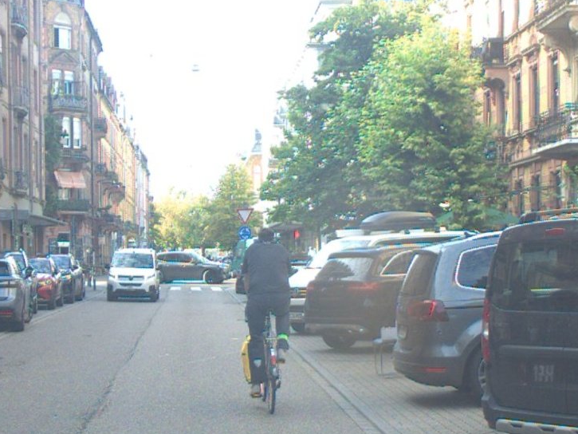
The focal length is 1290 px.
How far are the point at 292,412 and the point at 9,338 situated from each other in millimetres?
12542

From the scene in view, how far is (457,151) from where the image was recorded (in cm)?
4319

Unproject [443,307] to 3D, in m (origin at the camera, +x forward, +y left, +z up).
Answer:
(13.17, -1.57, -0.88)

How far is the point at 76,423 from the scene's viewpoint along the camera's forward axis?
1199 centimetres

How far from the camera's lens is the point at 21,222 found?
56.0 metres

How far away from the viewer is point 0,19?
52.3 m

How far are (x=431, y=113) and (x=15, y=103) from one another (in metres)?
22.6

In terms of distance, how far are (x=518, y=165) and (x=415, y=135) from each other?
5.75m

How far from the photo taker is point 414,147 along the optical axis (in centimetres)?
4373

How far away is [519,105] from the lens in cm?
4850

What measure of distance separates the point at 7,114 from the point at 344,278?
3713 centimetres

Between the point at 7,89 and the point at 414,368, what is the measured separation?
45.1m

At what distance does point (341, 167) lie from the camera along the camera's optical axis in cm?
5596

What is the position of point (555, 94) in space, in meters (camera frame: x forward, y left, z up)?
(43.79, -8.90, 3.89)

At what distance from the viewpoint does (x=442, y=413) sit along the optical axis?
41.7ft

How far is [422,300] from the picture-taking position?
13390 mm

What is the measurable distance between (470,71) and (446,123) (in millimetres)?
2569

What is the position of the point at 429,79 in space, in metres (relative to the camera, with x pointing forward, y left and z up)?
(43.36, -4.65, 4.36)
